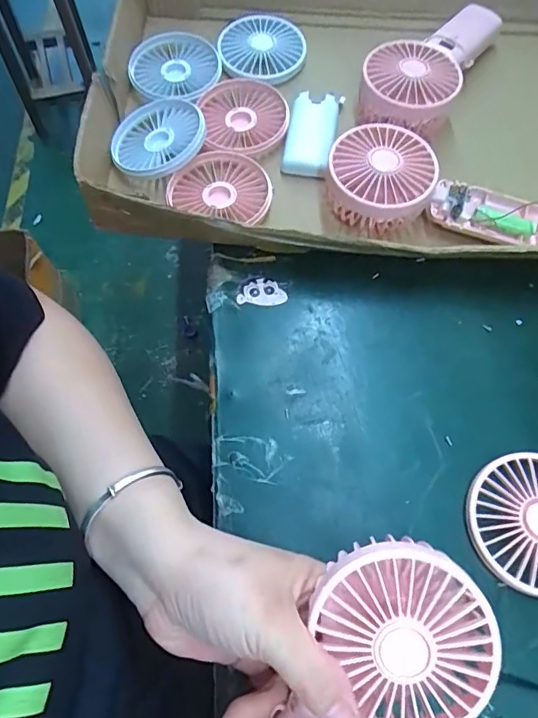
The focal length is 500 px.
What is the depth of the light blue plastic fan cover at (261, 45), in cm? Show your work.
Edges: (216, 49), (306, 49)
Actual size ≈ 9.0 cm
Size in pixels = 306 - 216 = 90 px
Depth = focal length · actual size / size in pixels = 500 · 9.0 / 90 = 50.0 cm
